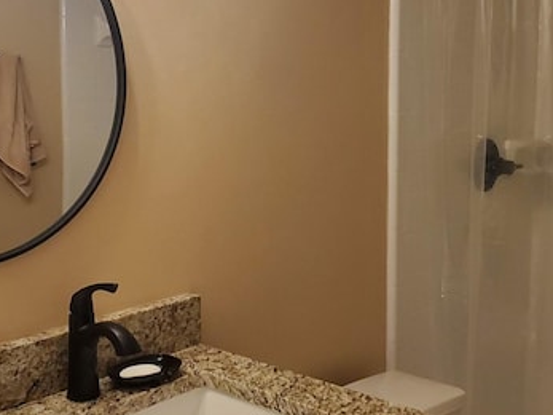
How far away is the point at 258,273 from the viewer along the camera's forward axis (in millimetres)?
1823

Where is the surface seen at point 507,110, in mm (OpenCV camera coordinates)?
(678, -287, 2220)

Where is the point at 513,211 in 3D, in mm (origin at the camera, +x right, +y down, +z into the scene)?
(715, 9, 2300)

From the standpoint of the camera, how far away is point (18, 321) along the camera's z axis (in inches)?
51.8

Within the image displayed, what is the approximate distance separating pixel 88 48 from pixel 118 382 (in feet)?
2.11

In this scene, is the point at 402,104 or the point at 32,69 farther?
the point at 402,104

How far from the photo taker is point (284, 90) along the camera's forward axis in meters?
1.86

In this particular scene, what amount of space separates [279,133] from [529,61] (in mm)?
815

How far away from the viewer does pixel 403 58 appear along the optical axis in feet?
7.29

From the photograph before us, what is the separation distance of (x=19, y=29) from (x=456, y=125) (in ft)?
4.65

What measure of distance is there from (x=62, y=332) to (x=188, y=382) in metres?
0.27

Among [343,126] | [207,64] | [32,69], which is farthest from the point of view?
[343,126]

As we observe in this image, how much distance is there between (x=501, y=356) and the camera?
91.6 inches

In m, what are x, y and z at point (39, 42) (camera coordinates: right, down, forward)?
(-0.44, -0.31, 1.30)

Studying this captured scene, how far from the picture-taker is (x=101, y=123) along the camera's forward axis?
1415 millimetres

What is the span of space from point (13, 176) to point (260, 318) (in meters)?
0.78

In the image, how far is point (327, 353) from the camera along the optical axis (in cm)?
207

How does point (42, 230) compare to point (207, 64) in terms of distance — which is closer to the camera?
point (42, 230)

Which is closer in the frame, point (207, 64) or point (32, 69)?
point (32, 69)

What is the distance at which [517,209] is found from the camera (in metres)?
2.30

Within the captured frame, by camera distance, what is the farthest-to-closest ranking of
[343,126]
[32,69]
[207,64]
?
[343,126], [207,64], [32,69]

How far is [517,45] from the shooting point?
7.11 feet

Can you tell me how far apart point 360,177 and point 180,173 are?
703 mm
